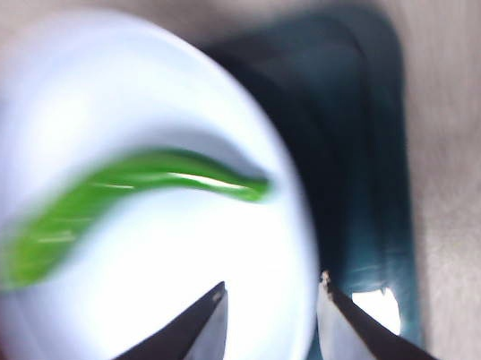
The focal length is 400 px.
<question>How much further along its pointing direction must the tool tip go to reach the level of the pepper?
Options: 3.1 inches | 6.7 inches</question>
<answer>3.1 inches</answer>
